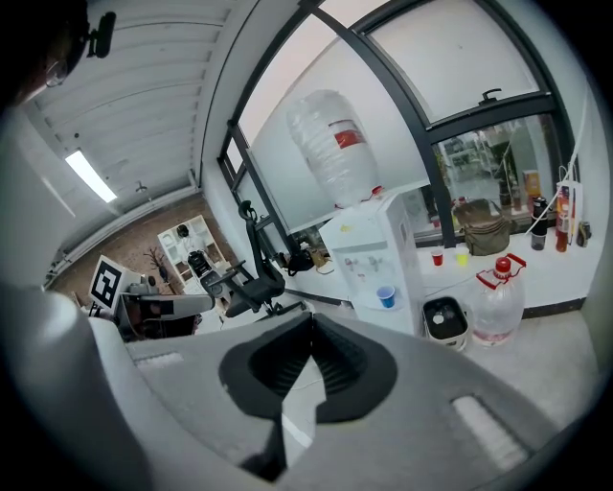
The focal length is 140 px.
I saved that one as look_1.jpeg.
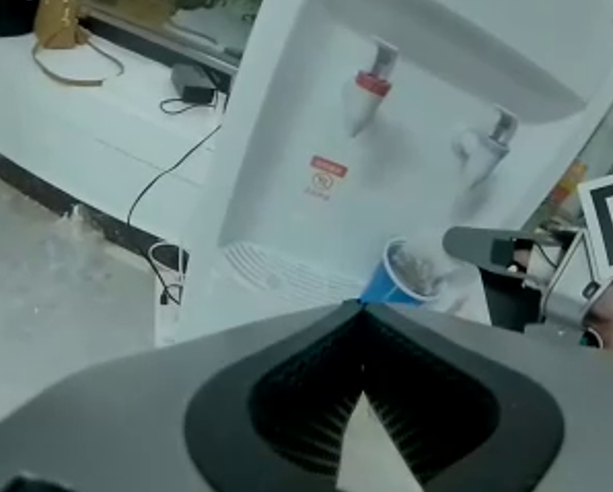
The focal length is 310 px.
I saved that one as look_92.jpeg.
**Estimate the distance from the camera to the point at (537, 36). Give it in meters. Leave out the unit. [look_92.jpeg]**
0.146

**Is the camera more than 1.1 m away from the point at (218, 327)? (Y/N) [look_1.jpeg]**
Y

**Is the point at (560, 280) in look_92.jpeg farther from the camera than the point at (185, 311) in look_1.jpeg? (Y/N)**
Y

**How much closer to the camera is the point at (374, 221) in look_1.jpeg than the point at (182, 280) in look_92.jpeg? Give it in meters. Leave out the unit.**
0.328

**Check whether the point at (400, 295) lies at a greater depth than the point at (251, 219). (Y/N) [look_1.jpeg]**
N

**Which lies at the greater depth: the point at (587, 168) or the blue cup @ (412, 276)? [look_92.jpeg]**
point at (587, 168)

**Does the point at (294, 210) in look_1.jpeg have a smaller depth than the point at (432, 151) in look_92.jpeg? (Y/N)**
N

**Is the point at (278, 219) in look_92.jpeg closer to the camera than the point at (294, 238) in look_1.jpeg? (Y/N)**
Y

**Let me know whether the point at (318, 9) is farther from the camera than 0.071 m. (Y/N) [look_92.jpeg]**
Y

